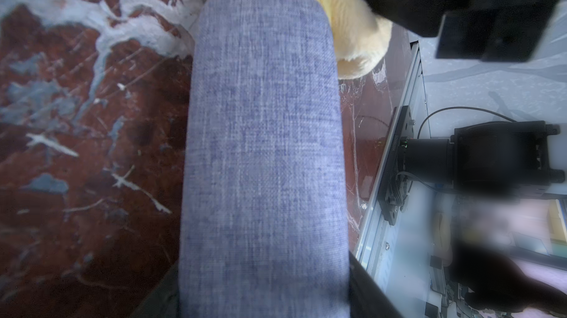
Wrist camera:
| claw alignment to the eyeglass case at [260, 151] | 0.2 cm to the left, then 5.4 cm up. |
